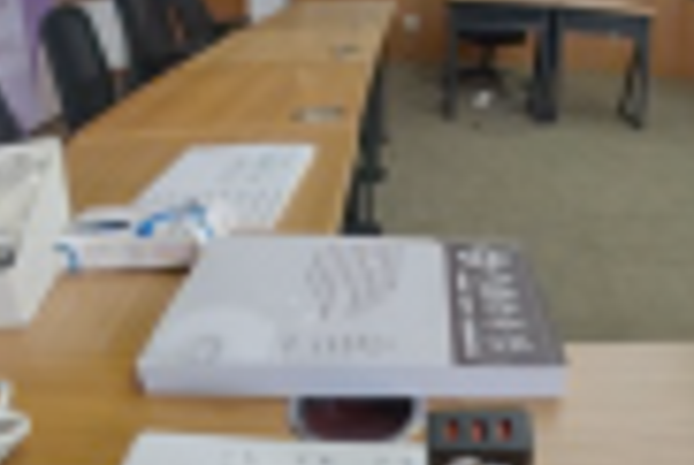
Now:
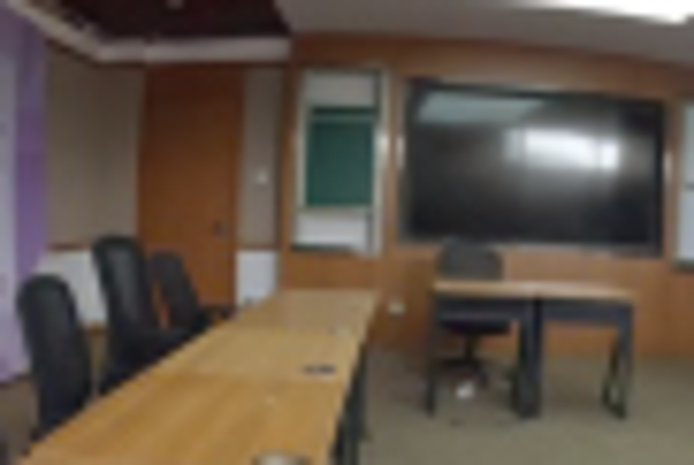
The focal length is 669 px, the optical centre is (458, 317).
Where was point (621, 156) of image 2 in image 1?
out of view
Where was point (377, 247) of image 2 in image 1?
out of view
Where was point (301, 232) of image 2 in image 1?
out of view
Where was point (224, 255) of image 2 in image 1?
out of view
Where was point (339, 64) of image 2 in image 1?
out of view
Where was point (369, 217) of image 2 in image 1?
out of view
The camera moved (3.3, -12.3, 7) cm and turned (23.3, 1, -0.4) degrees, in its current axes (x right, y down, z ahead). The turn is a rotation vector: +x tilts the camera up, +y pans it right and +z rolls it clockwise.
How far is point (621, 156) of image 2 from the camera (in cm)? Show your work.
Same point in image 1: out of view, so can't triangulate
Estimated depth ~ 568.9 cm
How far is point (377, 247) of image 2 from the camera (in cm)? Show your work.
Same point in image 1: out of view, so can't triangulate
Estimated depth ~ 559.9 cm
